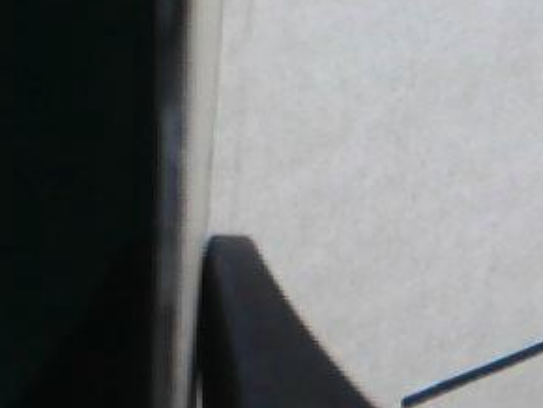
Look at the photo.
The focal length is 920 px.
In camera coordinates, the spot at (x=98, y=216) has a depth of 16.6cm.
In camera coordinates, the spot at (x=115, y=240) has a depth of 17.1cm.
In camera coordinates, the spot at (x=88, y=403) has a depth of 8.1cm.
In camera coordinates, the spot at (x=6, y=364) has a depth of 16.8cm.
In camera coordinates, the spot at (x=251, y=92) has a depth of 17.9cm.
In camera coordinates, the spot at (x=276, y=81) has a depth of 18.1cm.
